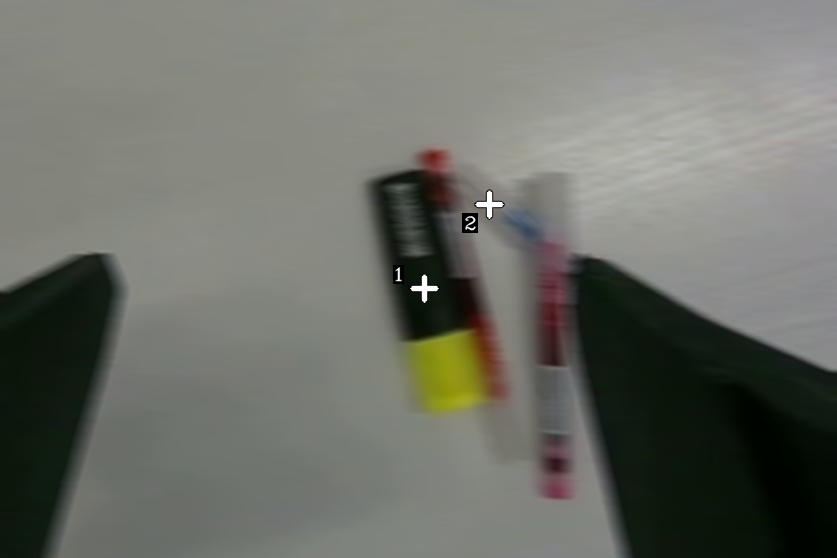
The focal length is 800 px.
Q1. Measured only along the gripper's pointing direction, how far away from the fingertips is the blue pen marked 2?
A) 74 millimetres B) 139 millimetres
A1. B) 139 millimetres

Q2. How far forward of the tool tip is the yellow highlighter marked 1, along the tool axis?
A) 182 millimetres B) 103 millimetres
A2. B) 103 millimetres

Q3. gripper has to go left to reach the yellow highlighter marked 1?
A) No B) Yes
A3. A) No

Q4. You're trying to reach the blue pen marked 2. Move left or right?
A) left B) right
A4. B) right

